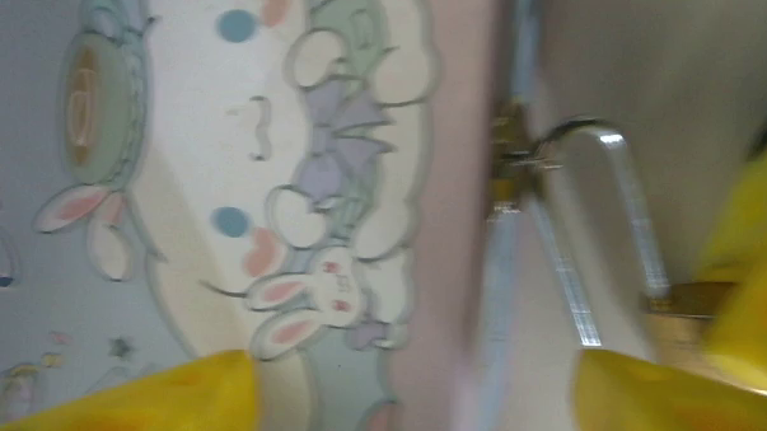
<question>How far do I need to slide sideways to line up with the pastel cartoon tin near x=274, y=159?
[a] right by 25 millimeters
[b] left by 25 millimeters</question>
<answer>[b]</answer>
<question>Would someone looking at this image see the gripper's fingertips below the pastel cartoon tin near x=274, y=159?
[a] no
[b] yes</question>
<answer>[b]</answer>
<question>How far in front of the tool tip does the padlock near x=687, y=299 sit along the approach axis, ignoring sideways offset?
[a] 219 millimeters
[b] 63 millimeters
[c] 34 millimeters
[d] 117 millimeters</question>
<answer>[c]</answer>
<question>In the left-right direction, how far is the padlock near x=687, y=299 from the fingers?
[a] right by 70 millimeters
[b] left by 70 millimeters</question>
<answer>[a]</answer>
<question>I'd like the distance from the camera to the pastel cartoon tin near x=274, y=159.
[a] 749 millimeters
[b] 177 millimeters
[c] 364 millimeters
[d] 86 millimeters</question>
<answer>[d]</answer>
